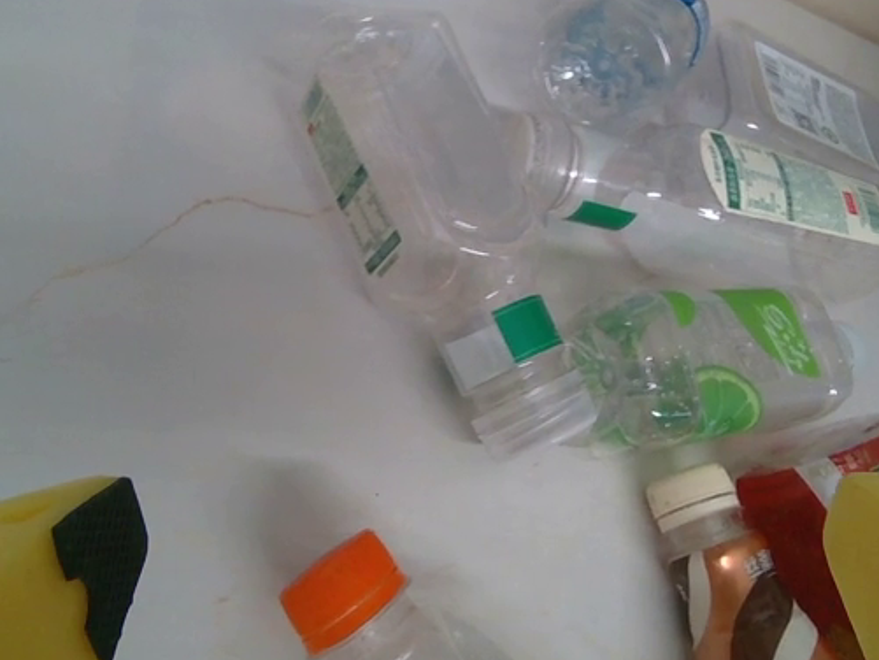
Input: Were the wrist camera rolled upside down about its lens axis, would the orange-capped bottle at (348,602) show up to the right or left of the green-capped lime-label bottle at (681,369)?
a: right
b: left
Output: a
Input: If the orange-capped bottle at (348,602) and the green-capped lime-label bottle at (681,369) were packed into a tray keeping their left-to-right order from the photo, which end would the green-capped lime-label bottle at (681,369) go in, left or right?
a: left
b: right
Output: b
